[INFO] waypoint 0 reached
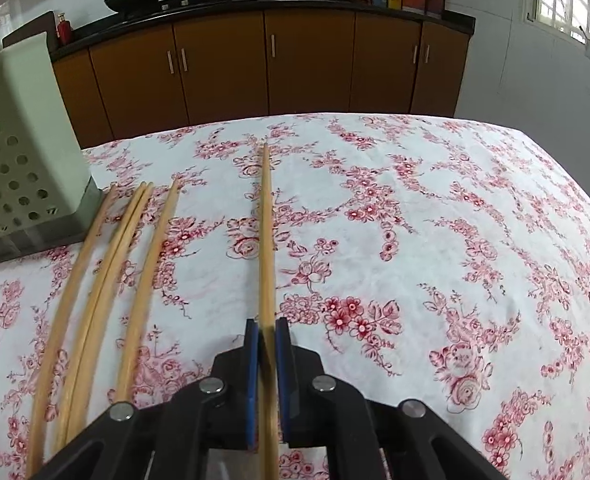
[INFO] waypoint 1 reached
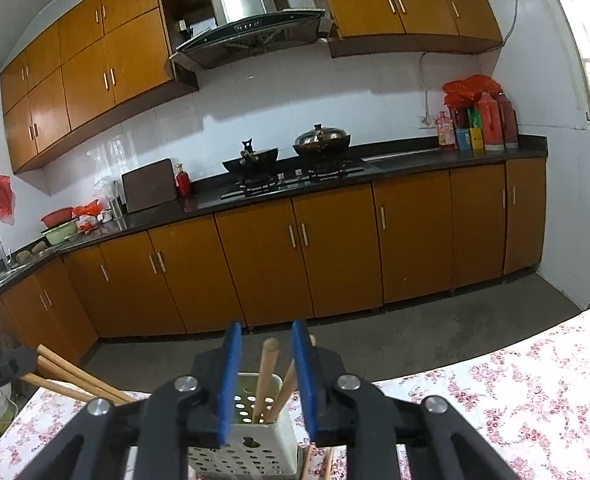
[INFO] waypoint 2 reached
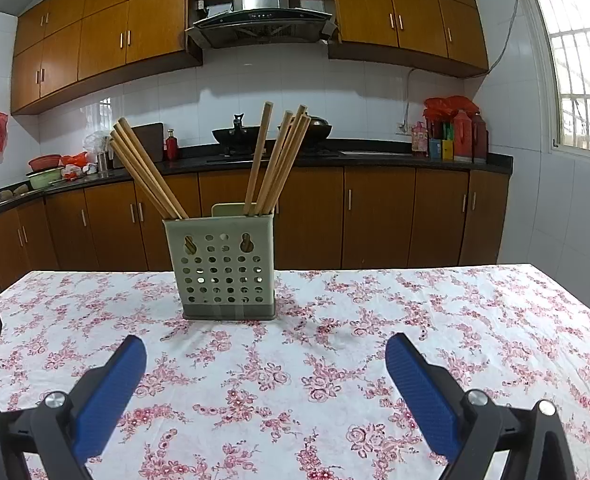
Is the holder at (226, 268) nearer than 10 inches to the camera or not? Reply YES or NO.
NO.
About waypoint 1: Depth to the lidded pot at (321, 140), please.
Approx. 55.9 inches.
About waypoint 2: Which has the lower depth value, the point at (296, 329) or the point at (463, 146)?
The point at (296, 329).
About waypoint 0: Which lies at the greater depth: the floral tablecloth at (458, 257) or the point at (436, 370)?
The floral tablecloth at (458, 257).
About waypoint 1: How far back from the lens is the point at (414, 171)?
Approx. 50.2 inches.
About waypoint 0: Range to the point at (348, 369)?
Approx. 4.7 inches.
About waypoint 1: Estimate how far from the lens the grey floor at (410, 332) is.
Approx. 52.1 inches.
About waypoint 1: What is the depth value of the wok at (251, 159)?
Approx. 55.4 inches.
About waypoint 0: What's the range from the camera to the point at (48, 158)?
Approx. 4.7 inches.
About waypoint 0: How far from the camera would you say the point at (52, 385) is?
Approx. 3.8 inches.
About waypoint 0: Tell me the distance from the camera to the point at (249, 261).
Approx. 6.3 inches.
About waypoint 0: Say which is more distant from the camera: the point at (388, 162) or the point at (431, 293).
The point at (388, 162).
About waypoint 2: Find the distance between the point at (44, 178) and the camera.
Approx. 61.8 inches.
